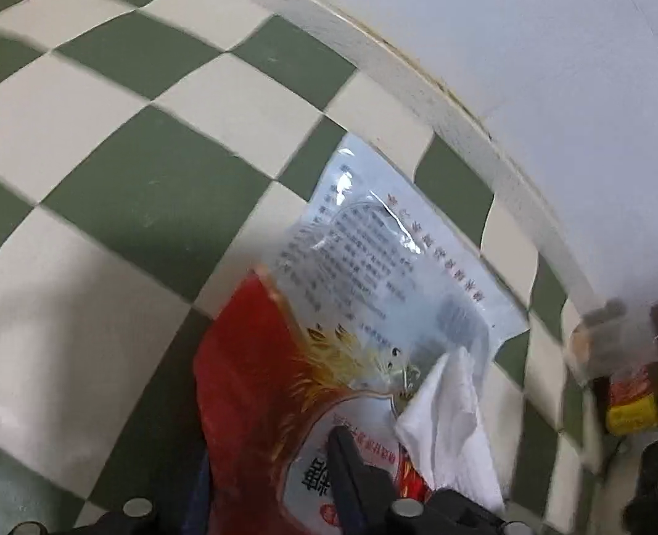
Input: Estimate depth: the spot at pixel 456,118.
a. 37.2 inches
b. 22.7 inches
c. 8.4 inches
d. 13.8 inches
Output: d.
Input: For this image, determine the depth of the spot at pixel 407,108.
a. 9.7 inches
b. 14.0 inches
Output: b.
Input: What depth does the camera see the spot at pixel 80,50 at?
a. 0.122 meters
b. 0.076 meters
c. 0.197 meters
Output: c.
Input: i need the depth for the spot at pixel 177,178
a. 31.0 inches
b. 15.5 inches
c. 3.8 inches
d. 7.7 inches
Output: d.
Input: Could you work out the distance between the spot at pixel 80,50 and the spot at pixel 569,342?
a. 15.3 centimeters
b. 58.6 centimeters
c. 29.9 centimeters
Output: b.
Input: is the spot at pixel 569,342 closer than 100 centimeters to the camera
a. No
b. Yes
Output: b.
